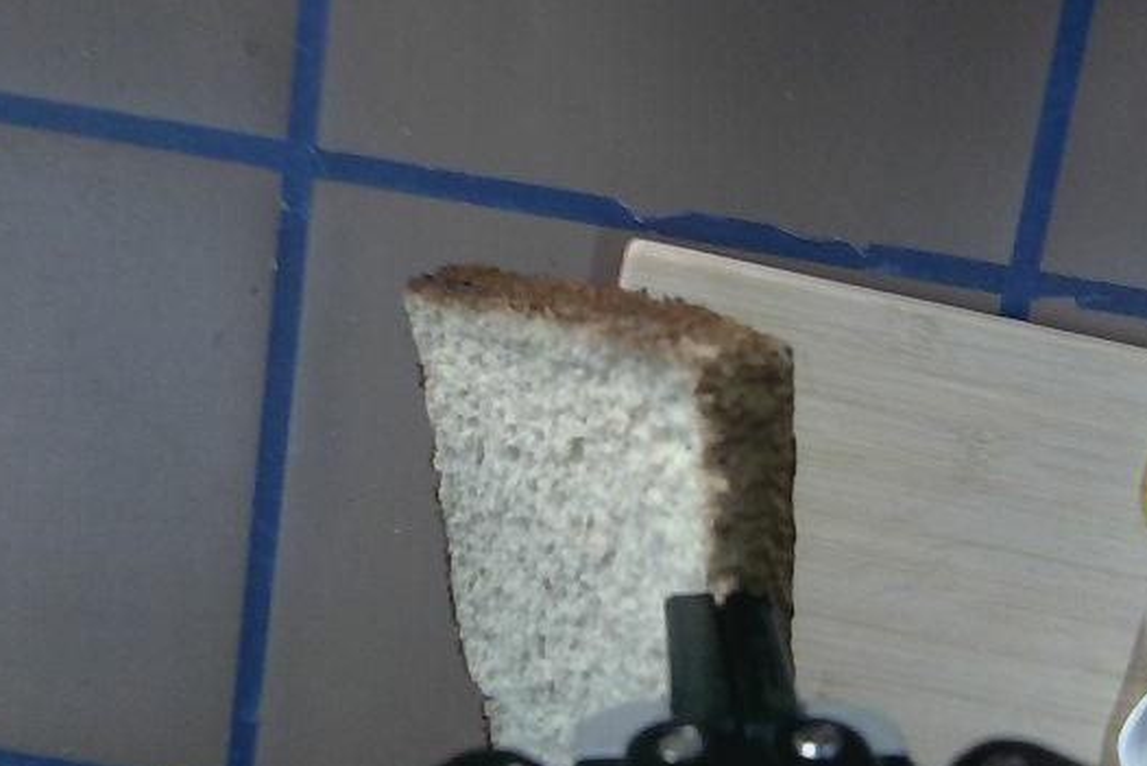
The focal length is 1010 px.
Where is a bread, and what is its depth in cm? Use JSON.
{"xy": [611, 424], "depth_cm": 16.1}
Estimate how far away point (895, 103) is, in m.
0.323
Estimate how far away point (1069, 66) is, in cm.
32.0
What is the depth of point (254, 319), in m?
0.340
